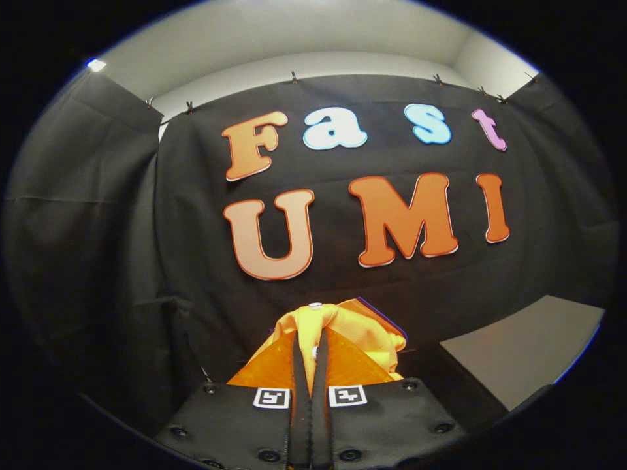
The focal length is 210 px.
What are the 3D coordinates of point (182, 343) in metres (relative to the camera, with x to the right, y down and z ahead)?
(-0.548, 0.517, 0.634)

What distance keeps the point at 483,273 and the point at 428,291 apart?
0.899 ft

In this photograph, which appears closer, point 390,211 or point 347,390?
point 347,390

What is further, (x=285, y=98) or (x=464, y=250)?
(x=285, y=98)

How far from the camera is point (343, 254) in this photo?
0.68m

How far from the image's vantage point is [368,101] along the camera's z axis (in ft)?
2.31

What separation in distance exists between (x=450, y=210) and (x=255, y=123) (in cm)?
87.7

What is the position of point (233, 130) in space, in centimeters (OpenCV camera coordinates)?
(-35.1, -53.5, 77.2)

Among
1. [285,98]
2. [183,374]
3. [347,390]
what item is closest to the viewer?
[347,390]

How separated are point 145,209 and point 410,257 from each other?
1120mm

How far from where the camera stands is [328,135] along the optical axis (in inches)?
27.99

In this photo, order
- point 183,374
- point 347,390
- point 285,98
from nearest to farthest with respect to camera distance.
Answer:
point 347,390 → point 183,374 → point 285,98

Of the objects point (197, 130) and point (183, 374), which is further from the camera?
point (197, 130)

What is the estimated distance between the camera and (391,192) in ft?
2.17

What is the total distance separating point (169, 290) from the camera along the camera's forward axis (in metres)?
0.74

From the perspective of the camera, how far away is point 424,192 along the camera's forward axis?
650 mm

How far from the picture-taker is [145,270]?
681mm

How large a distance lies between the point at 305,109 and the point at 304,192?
446mm

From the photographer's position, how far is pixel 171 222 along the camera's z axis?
0.78 meters

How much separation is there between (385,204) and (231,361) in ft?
3.11

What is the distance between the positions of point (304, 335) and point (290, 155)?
73.4cm

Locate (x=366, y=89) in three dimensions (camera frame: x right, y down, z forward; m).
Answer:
(0.248, -0.774, 0.711)

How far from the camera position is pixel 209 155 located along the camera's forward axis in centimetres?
77.9
